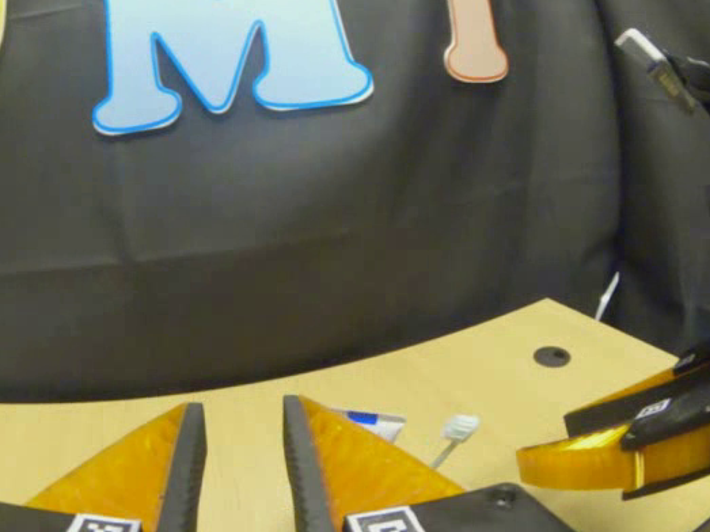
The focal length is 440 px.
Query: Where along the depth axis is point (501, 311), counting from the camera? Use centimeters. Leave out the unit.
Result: 96.8
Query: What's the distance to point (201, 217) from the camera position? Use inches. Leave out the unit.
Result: 23.9
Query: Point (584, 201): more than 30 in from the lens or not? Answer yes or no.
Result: Yes.
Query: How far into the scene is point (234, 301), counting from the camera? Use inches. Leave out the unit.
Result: 26.5
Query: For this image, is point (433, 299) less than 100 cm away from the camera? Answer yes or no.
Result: Yes.
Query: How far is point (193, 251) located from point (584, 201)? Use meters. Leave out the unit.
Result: 0.941
